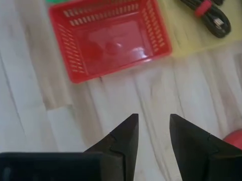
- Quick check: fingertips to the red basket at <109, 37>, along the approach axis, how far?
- 0.205 m
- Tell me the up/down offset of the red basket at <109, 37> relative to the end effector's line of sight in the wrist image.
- 0.044 m up
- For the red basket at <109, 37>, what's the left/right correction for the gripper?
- 0.063 m to the left
